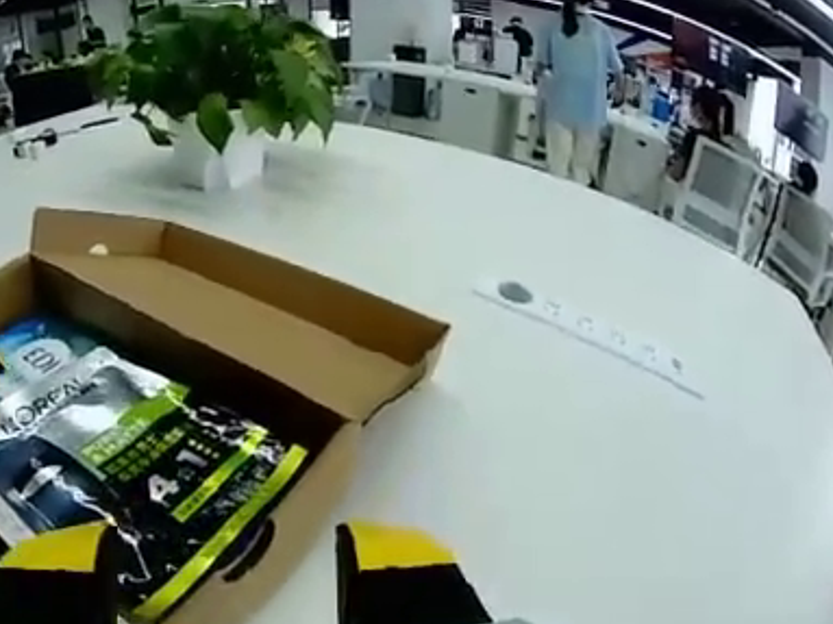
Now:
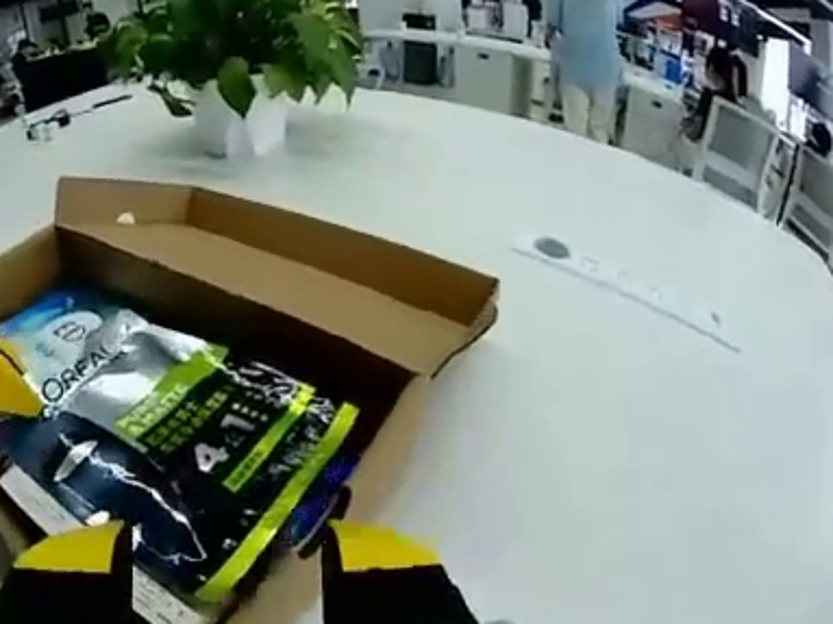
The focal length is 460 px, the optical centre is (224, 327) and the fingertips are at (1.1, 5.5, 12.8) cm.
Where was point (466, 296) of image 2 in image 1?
[416, 340]
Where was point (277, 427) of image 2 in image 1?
[227, 465]
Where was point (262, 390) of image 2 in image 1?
[217, 429]
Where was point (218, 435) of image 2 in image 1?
[172, 468]
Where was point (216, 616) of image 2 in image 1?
out of view
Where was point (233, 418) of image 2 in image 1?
[188, 453]
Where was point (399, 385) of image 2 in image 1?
[331, 430]
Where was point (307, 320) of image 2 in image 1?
[253, 365]
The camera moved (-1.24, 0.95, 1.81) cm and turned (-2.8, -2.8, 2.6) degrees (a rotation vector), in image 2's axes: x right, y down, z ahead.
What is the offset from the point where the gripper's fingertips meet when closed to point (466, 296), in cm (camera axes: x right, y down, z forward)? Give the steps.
Match in image 1: (416, 340)
Lens distortion: too large to triangulate
Depth ~ 28.9 cm
Right of the camera ~ 16.9 cm
Down from the camera ~ -2.1 cm
From the fingertips = (right, down, depth) - fingertips = (16.9, -2.1, 28.9) - (1.1, 5.5, 12.8) = (15.8, -7.6, 16.1) cm
Would closing now pinch that exact spot? no
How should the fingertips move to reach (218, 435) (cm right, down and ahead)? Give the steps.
Match in image 1: (172, 468)
Lens distortion: too large to triangulate
Depth ~ 19.5 cm
Right of the camera = (x - centre x) * depth / focal length = (218 - 224) * 19.5 / 460 = -0.3 cm
Down from the camera = (y - centre y) * depth / focal length = (435 - 327) * 19.5 / 460 = 4.6 cm
From the fingertips = (right, down, depth) - fingertips = (-0.3, 4.6, 19.5) - (1.1, 5.5, 12.8) = (-1.4, -0.9, 6.7) cm
Would closing now pinch that exact spot? no
